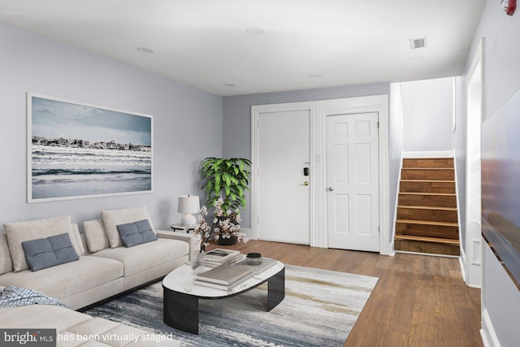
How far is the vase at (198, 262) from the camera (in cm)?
288.7
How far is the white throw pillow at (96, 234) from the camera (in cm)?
356.1
